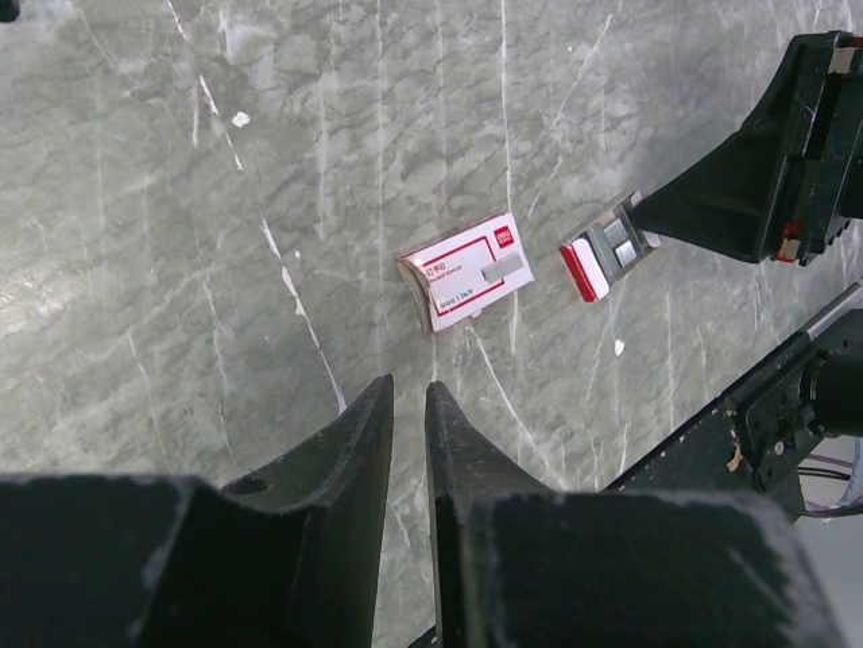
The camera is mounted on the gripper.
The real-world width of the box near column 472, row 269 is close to 1.5 in.
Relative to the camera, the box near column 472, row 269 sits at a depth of 10.3 in.
